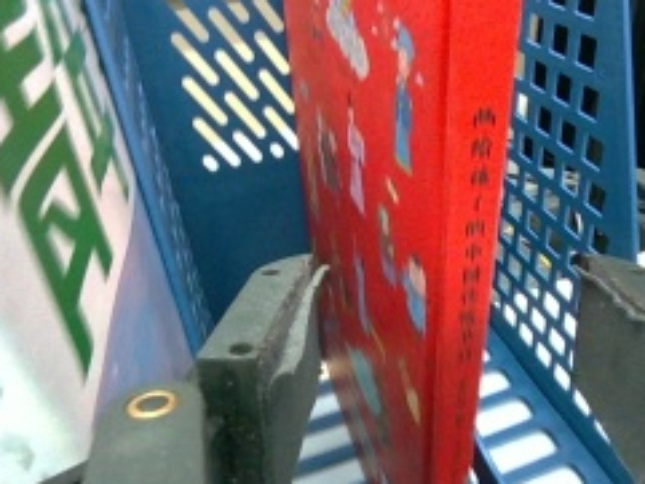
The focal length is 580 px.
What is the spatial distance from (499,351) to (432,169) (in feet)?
0.873

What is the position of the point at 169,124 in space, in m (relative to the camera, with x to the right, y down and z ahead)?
(-0.068, -0.053, 0.276)

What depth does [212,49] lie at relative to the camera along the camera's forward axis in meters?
0.264

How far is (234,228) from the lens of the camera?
0.308m

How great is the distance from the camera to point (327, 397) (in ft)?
1.097

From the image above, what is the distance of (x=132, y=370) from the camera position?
0.120 m

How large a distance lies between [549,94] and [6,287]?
0.225 meters

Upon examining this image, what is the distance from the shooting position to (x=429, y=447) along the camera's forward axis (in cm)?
15.2

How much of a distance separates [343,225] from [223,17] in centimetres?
11.2

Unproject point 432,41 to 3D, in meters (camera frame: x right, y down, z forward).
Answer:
(0.017, -0.030, 0.086)

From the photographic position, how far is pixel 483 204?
0.099 metres

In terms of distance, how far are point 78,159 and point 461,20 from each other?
0.079 m

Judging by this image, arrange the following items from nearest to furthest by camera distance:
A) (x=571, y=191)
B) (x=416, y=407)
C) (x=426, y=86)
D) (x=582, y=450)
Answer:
(x=426, y=86), (x=416, y=407), (x=571, y=191), (x=582, y=450)

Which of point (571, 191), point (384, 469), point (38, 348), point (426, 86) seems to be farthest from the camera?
point (571, 191)

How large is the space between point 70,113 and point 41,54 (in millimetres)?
12

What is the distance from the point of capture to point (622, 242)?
21.7 centimetres

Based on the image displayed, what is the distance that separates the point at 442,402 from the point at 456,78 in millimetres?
80

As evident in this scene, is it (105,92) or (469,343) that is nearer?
(469,343)

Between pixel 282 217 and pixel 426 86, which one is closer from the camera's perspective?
pixel 426 86

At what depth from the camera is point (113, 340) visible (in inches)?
4.49

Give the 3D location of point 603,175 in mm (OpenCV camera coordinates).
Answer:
(112, -27, 219)

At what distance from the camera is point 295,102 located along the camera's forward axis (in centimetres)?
27.7

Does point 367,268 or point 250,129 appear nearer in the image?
point 367,268
